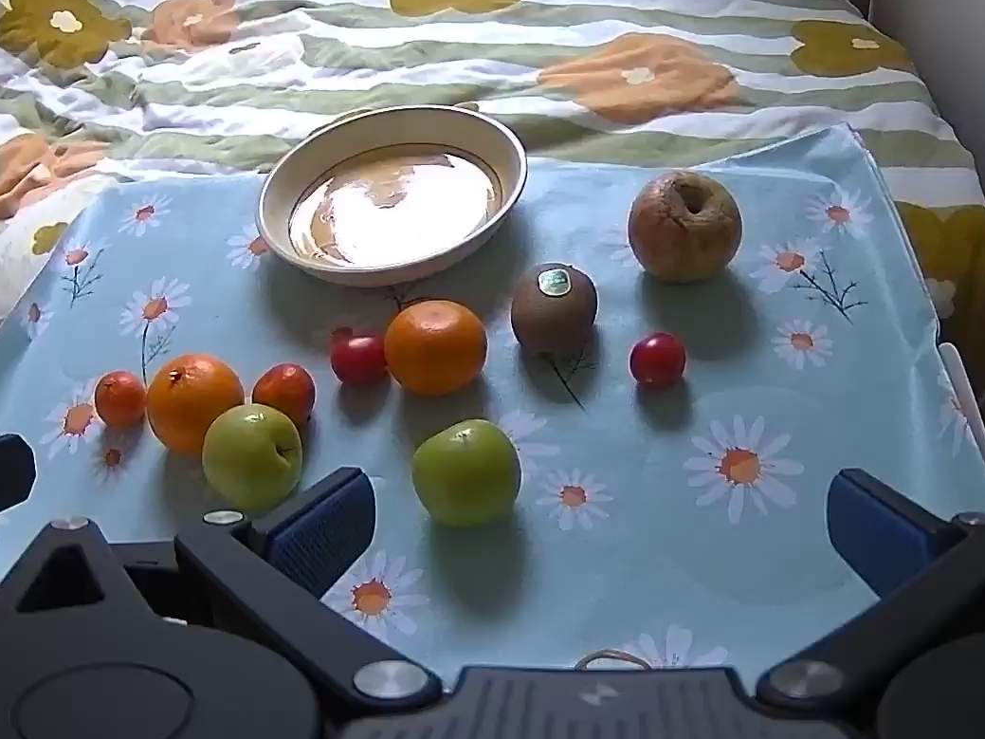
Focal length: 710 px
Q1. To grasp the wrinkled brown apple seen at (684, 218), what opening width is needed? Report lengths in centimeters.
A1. roughly 7.0 centimeters

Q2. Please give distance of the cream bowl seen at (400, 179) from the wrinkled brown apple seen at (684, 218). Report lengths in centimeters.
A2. It's about 23.5 centimeters.

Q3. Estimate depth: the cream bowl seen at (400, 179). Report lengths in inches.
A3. About 20.7 inches from the camera.

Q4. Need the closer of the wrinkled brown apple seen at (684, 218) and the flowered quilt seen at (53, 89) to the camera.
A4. The wrinkled brown apple is closest.

